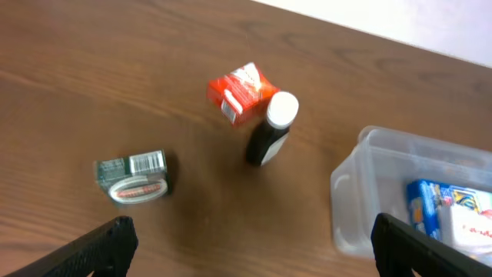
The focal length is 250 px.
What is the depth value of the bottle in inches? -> Roughly 11.0 inches.
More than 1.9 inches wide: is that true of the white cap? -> No.
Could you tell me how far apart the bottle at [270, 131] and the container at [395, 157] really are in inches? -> Roughly 6.7 inches.
